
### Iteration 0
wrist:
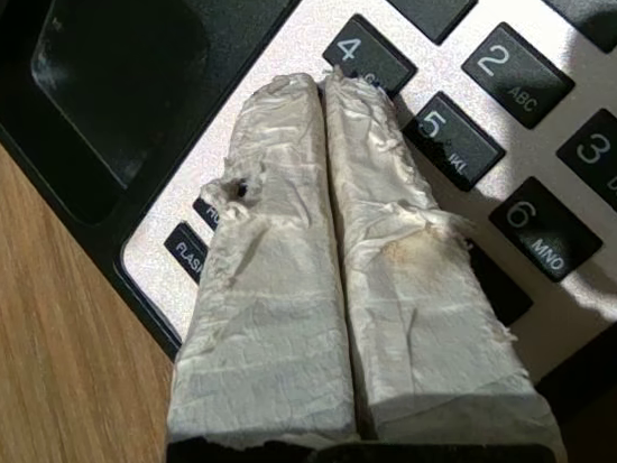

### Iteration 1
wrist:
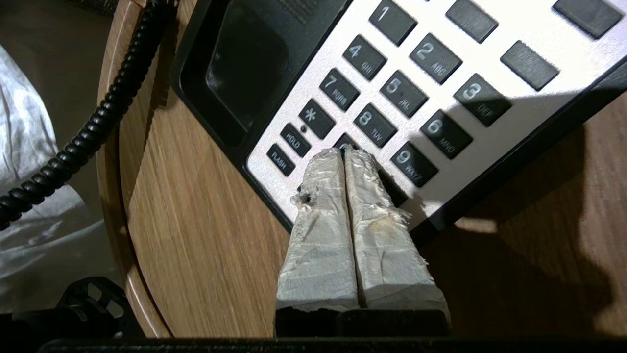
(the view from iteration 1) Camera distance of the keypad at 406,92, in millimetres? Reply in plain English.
The keypad at 406,92 sits about 110 mm away.
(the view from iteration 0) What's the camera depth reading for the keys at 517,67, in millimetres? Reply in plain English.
114 mm from the camera.
